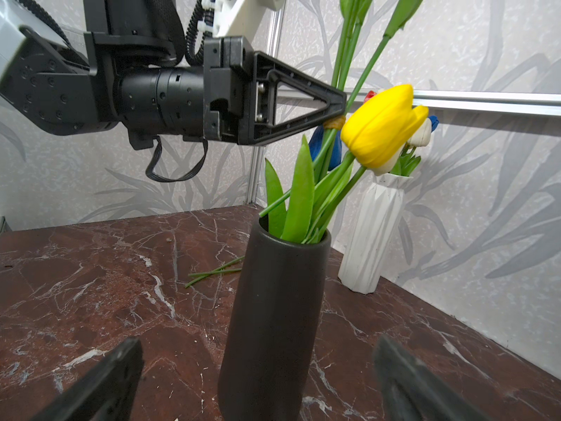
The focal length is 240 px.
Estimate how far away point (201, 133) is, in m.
0.22
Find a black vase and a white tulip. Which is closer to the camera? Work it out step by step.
Black vase: pixel (281, 281), depth ≈ 19.2 cm
White tulip: pixel (419, 141), depth ≈ 40.0 cm
Compare the depths: 19.2 < 40.0
Closer: black vase
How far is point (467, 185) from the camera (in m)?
0.48
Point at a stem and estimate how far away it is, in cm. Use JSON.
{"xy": [221, 266], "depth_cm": 51.3}
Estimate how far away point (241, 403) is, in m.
0.23
